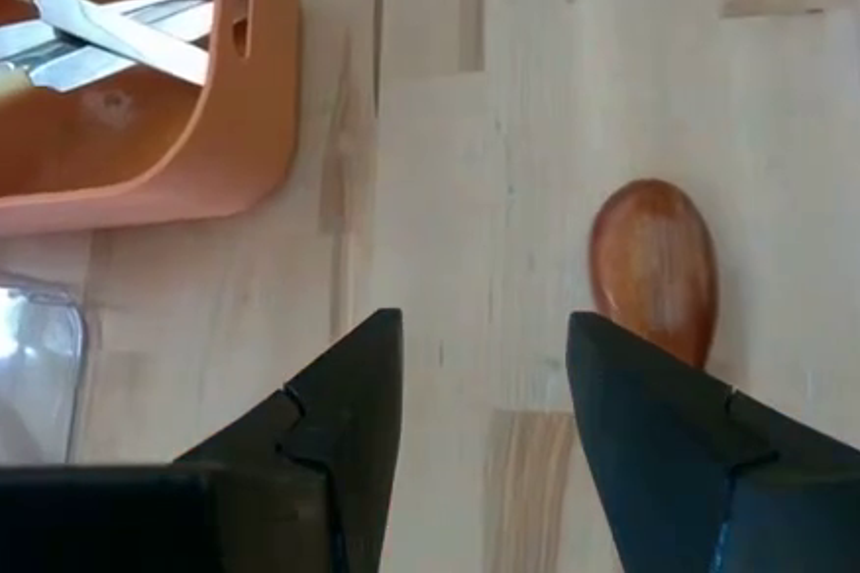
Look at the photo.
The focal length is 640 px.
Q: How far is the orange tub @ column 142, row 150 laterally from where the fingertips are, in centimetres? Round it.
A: The lateral shift required before the jaws line up with the orange tub @ column 142, row 150 is 14 cm left.
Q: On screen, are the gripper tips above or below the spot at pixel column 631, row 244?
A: In the image, the gripper tips are below the spot at pixel column 631, row 244.
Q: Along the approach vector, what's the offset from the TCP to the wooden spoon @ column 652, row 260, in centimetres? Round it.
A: The forward distance from the fingertips along the gripper's axis to the wooden spoon @ column 652, row 260 is 10 cm.
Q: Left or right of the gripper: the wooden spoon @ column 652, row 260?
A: To reach the wooden spoon @ column 652, row 260, the hand has to go right.
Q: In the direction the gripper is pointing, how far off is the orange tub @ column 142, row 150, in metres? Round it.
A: The along-axis distance from the fingertips to the orange tub @ column 142, row 150 works out to 0.18 m.
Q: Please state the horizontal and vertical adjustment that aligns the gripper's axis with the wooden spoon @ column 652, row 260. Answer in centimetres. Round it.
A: To center the wooden spoon @ column 652, row 260 on the tool axis, the gripper moves 6 cm right and 3 cm down.
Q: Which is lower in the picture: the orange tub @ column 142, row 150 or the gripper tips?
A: In the picture, the gripper tips appear lower than the orange tub @ column 142, row 150.
